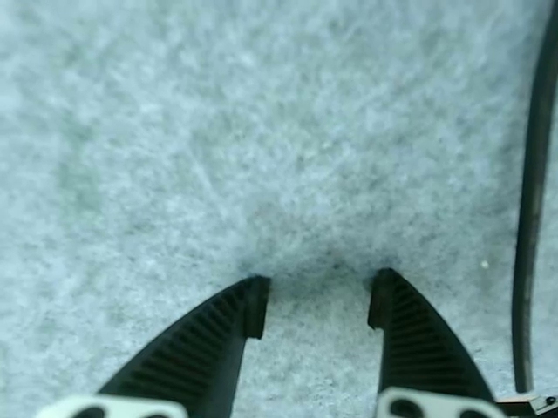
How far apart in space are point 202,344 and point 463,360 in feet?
0.189

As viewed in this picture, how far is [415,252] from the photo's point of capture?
11.3 cm

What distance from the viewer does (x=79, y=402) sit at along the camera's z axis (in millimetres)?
69

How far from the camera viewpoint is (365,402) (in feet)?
0.577

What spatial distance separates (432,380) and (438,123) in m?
0.054

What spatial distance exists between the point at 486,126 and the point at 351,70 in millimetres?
35

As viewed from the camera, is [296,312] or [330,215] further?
[296,312]

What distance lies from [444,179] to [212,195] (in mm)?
56

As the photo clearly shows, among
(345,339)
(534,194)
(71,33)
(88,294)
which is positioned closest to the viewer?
(71,33)

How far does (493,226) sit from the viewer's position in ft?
0.359

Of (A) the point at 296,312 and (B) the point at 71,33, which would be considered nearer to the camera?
(B) the point at 71,33

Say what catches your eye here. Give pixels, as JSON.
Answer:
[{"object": "black cable", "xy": [531, 200]}]

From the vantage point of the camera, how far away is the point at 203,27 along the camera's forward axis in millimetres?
67

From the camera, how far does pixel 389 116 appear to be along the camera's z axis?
0.083 meters

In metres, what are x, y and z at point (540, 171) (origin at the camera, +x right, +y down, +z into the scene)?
(0.054, -0.008, 0.085)

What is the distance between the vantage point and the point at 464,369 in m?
0.084

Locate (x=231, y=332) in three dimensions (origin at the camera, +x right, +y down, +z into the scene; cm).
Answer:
(-1.4, 2.9, 9.4)

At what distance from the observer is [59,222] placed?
0.091 m
